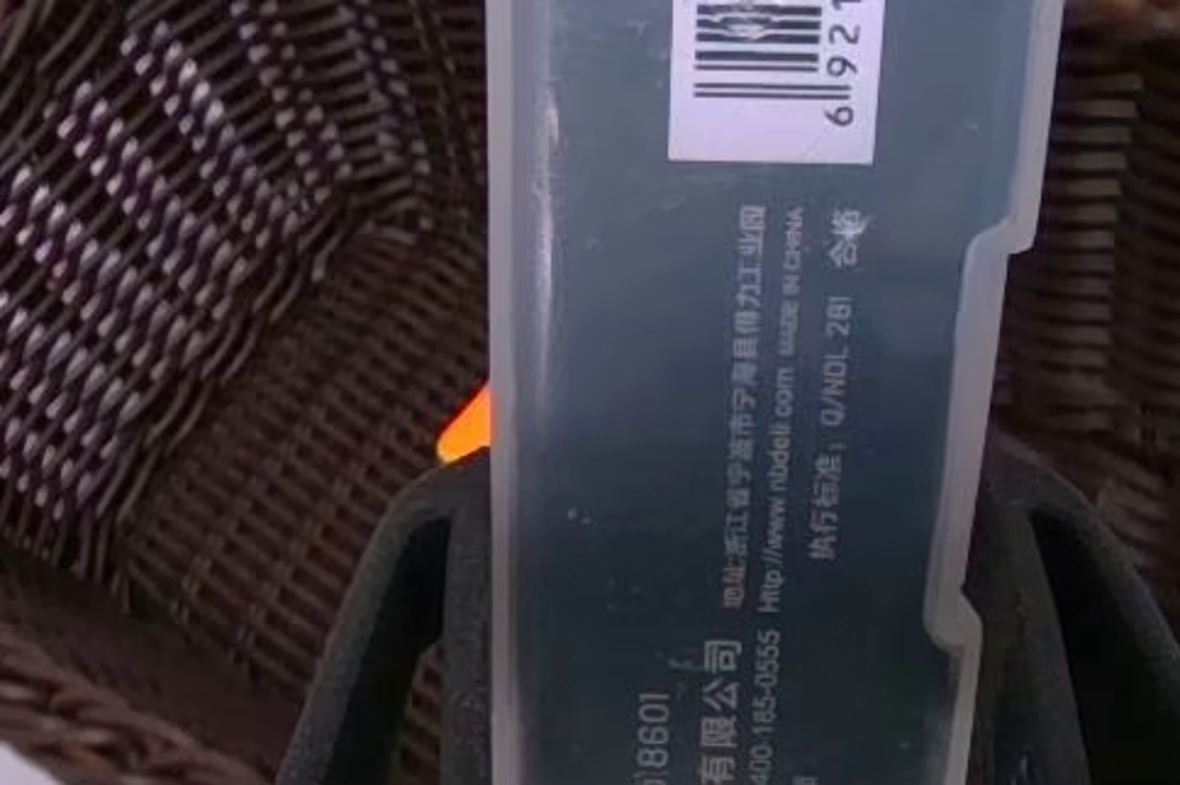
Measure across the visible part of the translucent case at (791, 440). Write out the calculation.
True span ≈ 3.1 cm
Edges: (501, 440), (981, 440)
Span in the image = 981 - 501 = 480 px
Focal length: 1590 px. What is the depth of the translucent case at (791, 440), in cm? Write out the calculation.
Distance = focal length · true span / span in the image = 1590 · 3.1 / 480 = 10.3 cm
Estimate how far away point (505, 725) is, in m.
0.112
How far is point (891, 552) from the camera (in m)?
0.105
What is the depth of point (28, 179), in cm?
34.6
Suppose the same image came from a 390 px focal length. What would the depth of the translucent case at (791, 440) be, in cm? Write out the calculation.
Distance = focal length · true span / span in the image = 390 · 3.1 / 480 = 2.5 cm
